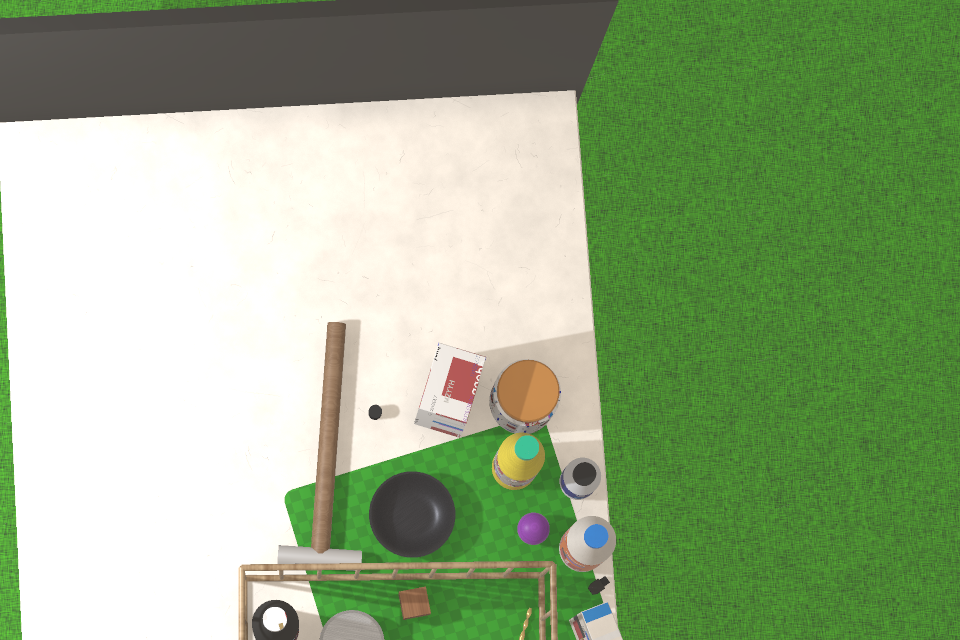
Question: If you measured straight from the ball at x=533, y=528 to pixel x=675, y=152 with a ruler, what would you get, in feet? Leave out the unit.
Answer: 3

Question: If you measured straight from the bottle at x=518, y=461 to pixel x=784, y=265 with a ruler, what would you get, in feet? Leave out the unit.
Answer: 3

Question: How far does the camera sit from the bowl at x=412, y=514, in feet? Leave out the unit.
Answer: 13

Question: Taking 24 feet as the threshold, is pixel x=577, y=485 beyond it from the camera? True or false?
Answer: False.

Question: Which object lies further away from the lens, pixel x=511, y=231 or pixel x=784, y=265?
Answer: pixel x=784, y=265

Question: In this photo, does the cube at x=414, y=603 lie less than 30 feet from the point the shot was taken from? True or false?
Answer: True.

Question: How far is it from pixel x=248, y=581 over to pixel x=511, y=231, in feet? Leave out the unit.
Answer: 2

